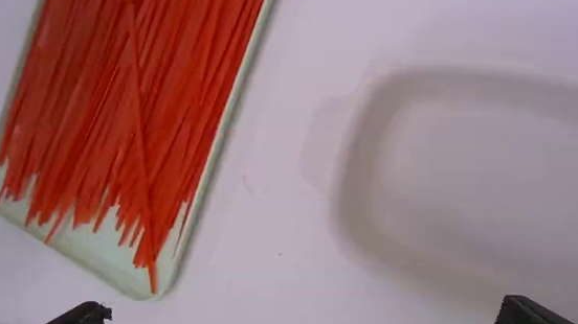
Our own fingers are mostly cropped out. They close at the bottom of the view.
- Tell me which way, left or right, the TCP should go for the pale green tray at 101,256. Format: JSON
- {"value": "left"}
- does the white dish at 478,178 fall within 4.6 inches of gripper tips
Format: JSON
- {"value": false}
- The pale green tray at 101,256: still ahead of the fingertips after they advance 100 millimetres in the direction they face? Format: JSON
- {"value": true}
